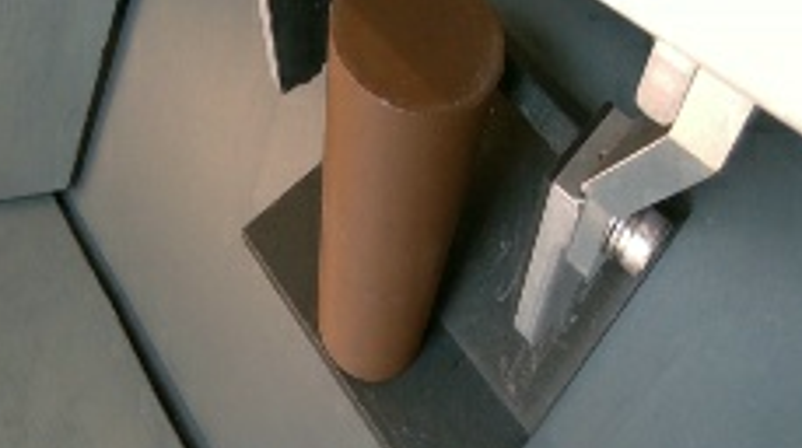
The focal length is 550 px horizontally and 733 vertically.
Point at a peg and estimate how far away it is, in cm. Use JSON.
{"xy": [401, 169], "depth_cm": 12.3}
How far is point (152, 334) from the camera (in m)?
0.320
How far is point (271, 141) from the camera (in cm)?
25.7
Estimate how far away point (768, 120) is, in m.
0.155
